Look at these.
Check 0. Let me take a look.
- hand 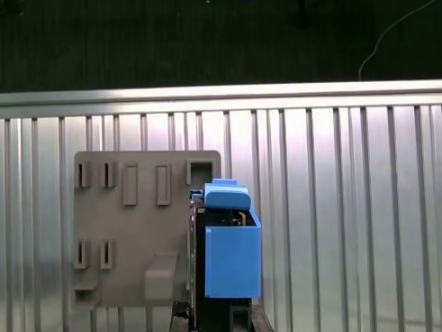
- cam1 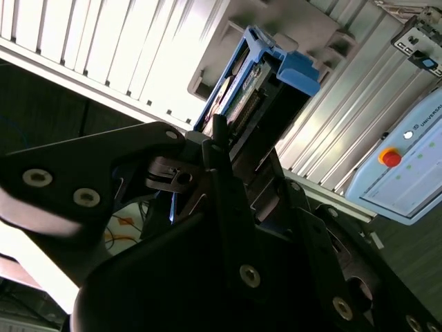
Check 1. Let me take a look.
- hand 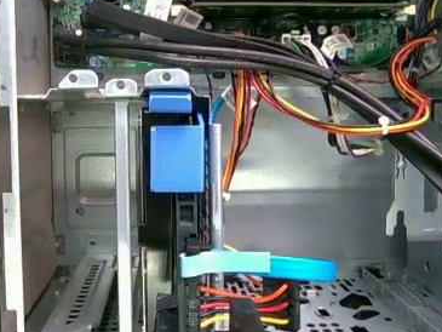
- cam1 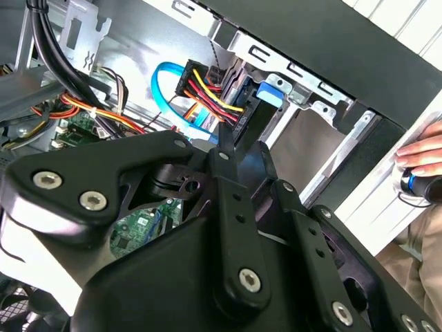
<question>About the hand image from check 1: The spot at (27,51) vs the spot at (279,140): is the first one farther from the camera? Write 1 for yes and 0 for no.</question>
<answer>0</answer>
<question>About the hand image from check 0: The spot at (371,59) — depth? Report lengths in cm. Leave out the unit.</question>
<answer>136.3</answer>
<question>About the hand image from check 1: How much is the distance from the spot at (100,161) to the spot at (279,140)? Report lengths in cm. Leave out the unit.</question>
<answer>12.9</answer>
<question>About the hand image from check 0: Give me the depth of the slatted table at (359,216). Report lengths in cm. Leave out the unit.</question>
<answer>52.4</answer>
